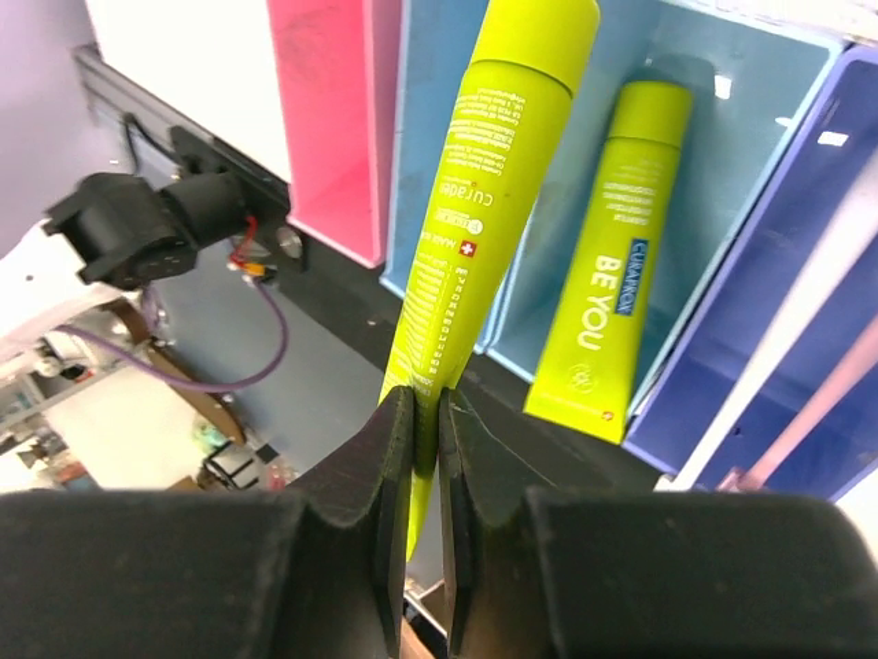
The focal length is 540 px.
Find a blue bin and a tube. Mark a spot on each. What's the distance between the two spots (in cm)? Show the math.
Blue bin: pixel (837, 140), depth ≈ 19.4 cm
Tube: pixel (519, 85), depth ≈ 12.6 cm
Gap in the image plane ≈ 12.7 cm
Depth gap = 19.4 - 12.6 = 6.8 cm
Distance = √(gap in the image plane² + depth gap²) = √(12.7² + 6.8²) = 14.4 cm
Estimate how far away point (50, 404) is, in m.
2.699
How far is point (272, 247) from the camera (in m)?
0.516
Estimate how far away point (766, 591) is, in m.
0.029
